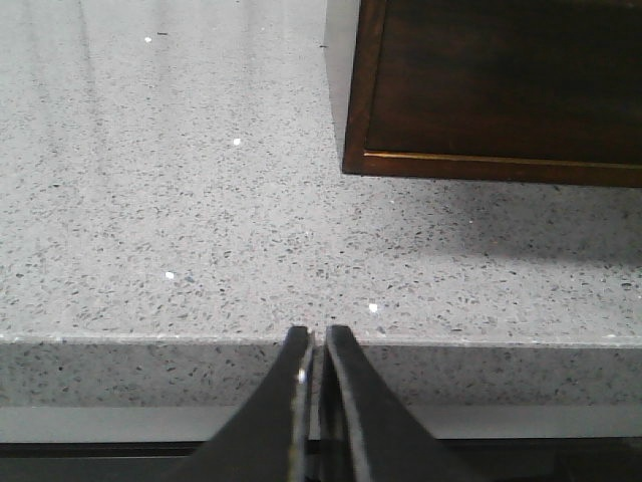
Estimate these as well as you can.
> Which is nearer to us in this shot, the spot at (605, 133) or the spot at (409, 462)?
spot at (409, 462)
> I want the one farther from the camera, the spot at (386, 100) or the spot at (347, 299).
spot at (386, 100)
> Could you estimate how far the spot at (129, 307) is from the camera, in inches? A rough figure will do. Number only.
8
